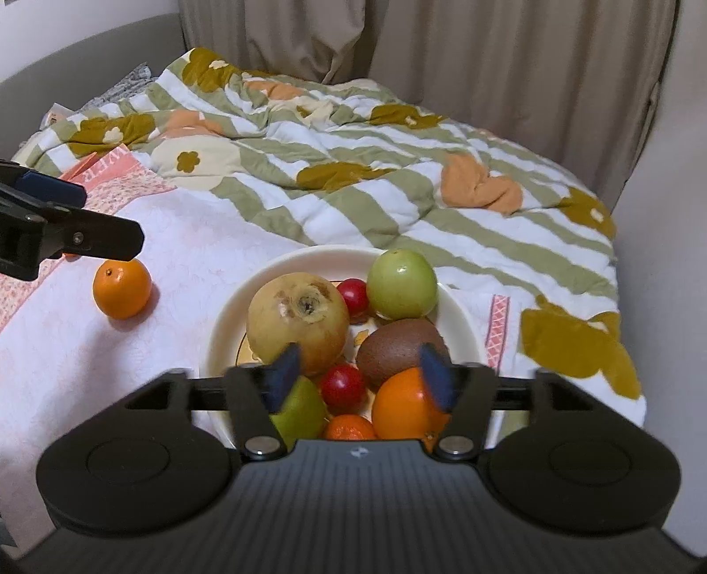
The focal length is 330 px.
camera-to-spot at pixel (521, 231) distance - 668mm
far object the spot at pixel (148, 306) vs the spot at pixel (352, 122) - the spot at pixel (352, 122)
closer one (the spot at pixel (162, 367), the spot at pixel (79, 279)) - the spot at pixel (162, 367)
